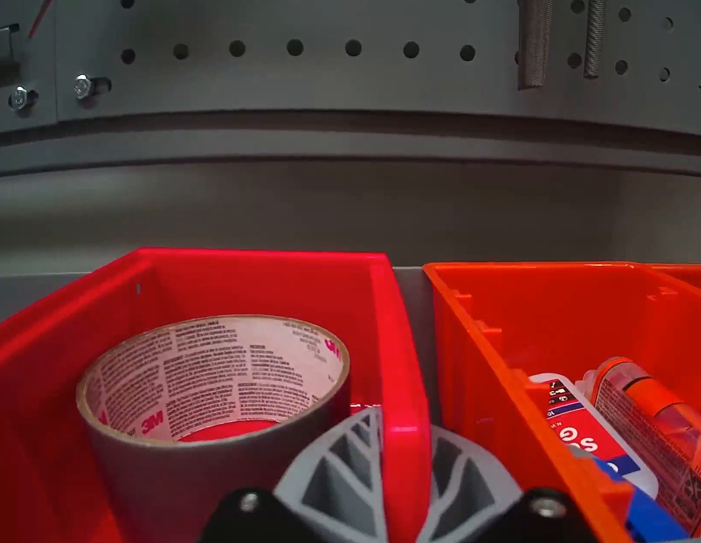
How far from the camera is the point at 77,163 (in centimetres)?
19.9

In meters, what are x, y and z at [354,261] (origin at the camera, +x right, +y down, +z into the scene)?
(0.001, -0.005, 0.192)

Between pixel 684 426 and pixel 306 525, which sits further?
pixel 684 426

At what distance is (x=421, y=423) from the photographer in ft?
0.24

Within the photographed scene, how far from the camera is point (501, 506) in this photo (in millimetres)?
64

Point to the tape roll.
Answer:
(162, 416)

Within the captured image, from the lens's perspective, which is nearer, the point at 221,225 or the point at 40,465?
the point at 40,465

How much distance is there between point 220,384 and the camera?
177 mm

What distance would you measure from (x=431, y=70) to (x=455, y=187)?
0.14 meters

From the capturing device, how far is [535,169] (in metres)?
0.31

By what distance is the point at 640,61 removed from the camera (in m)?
0.18

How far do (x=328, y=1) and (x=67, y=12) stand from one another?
122 millimetres

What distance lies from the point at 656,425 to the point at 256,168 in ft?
0.92

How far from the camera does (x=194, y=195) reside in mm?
310

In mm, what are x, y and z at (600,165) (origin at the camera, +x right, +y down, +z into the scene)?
(125, -55, 197)

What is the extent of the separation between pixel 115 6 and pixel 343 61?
0.350ft

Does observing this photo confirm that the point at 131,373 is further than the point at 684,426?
Yes

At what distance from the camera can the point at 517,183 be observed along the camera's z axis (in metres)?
0.31
